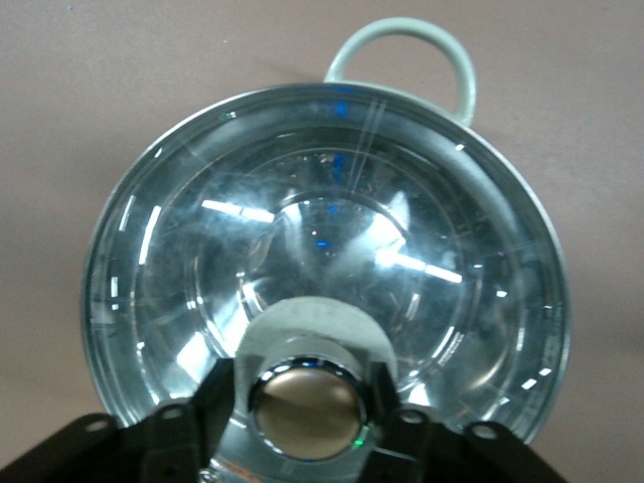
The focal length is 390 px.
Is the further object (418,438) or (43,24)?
(43,24)

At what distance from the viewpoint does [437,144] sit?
0.571 ft

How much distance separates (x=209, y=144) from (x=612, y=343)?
35.1 centimetres

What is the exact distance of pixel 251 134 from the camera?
0.179m

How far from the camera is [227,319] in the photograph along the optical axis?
215 mm

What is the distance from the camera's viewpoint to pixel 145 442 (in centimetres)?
10.7

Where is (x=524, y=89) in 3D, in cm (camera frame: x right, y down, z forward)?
(14.8, -11.6, 28.7)

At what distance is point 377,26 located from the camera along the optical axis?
0.561ft

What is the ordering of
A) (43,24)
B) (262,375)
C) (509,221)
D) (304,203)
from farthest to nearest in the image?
(43,24) > (304,203) > (509,221) > (262,375)

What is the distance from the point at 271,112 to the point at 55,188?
244 mm

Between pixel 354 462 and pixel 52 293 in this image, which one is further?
pixel 52 293

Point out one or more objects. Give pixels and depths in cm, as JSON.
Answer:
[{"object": "brass-coloured knob", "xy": [305, 409], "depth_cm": 13.5}, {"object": "lid", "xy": [322, 231], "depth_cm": 20.8}]

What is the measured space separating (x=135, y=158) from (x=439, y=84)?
0.796 ft

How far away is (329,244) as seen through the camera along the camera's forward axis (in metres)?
0.209

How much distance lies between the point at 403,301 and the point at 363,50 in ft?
0.623

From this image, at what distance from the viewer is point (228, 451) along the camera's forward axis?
0.191 metres

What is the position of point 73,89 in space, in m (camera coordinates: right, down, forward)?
(-0.195, -0.122, 0.300)

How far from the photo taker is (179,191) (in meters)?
0.188
